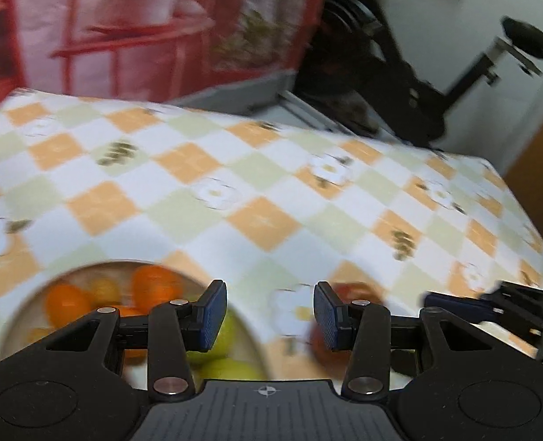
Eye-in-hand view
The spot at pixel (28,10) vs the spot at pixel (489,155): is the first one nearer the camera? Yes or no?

Yes.

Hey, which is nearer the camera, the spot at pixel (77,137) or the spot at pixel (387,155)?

The spot at pixel (77,137).

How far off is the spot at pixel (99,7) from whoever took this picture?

523 millimeters.

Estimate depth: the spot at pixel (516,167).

728 millimeters.

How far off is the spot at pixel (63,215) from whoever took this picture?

265 millimeters.

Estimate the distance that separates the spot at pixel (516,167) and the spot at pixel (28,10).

1213 millimeters.

